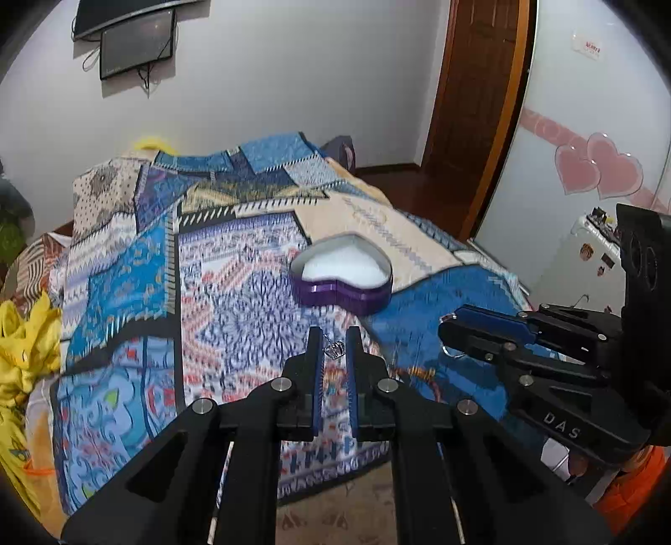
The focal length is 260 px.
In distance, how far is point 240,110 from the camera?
46.41 inches

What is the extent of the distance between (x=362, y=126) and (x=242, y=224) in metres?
1.686

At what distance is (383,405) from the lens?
0.073 metres

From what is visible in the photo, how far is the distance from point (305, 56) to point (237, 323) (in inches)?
62.13

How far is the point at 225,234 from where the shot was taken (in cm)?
31.5

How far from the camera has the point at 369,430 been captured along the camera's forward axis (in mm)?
66

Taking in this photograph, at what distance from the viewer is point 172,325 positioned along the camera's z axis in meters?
0.204

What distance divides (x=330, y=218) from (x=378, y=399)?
0.323m

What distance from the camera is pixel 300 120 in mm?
1408

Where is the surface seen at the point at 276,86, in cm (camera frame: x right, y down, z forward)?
(-34.4, -105.7, 117.6)

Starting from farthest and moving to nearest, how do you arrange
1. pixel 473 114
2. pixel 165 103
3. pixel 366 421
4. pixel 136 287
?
pixel 473 114
pixel 165 103
pixel 136 287
pixel 366 421

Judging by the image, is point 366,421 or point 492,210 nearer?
point 366,421

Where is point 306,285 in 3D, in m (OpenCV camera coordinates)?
(-0.027, 0.014, 0.237)

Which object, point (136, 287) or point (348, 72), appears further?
point (348, 72)

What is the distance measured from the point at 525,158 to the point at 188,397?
1320mm

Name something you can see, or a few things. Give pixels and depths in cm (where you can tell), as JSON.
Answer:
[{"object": "purple heart-shaped tin", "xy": [342, 275]}, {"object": "wooden door", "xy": [474, 97], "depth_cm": 138.2}, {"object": "small silver pendant", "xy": [334, 349]}, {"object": "white cabinet", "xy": [587, 260]}]

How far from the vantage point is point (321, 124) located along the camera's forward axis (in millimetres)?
1501

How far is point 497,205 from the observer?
3.500 feet
